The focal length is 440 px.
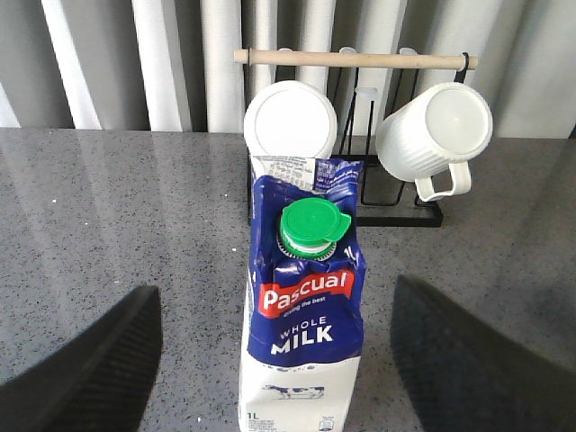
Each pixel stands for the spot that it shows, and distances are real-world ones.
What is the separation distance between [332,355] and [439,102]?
0.854 ft

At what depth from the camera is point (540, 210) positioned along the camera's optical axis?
544 mm

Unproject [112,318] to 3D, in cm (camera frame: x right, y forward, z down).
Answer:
(-3.5, 8.8, 2.4)

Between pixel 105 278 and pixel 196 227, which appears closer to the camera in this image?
pixel 105 278

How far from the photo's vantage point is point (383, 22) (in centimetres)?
55.2

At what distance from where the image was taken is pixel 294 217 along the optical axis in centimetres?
21.7

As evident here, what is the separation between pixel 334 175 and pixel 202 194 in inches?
12.30

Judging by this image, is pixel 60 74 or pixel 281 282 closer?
pixel 281 282

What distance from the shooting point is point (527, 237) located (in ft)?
1.658

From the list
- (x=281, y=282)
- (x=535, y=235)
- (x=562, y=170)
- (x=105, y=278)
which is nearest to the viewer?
(x=281, y=282)

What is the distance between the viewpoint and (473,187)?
577mm

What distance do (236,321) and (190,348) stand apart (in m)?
0.045

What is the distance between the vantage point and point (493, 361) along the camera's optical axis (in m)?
0.073

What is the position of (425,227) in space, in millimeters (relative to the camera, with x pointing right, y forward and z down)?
(157, 508, 36)

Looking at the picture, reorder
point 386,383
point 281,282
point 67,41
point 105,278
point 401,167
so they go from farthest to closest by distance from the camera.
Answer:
point 67,41 → point 401,167 → point 105,278 → point 386,383 → point 281,282

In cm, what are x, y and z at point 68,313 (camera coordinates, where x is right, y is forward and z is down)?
(-19.4, 39.3, 10.4)

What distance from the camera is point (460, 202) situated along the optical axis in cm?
55.2

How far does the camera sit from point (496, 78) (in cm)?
63.5

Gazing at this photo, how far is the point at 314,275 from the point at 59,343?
10.55 inches

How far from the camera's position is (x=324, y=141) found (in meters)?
0.392

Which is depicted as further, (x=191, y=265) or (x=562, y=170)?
(x=562, y=170)

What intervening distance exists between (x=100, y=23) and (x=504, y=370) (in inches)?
23.56

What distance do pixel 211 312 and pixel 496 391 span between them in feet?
1.163
